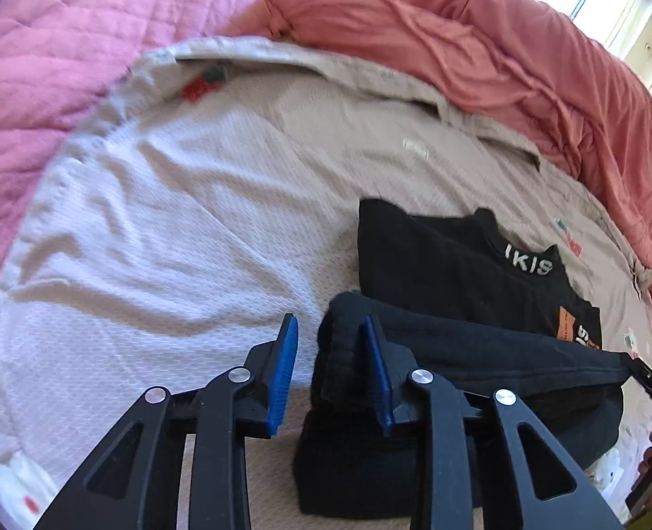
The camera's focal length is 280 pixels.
Input: Let me know the depth of the small black shirt @ x=448, y=267. No need to be exact.
Output: About 19 cm
Input: Does the spot at x=175, y=274 lie beyond 40 cm of the camera?
Output: No
Input: Depth to the beige sheet @ x=170, y=239, please. No need to be exact.
Output: About 17 cm
Input: So how far away from us is the spot at x=252, y=132 in this picture? No need to be exact.
Output: About 24 cm
Input: Seen from the camera, which is farther off, the spot at x=504, y=174 or the spot at x=388, y=374?
Output: The spot at x=504, y=174
Input: Is the spot at x=155, y=216 farther from the camera than the spot at x=202, y=155?
Output: No
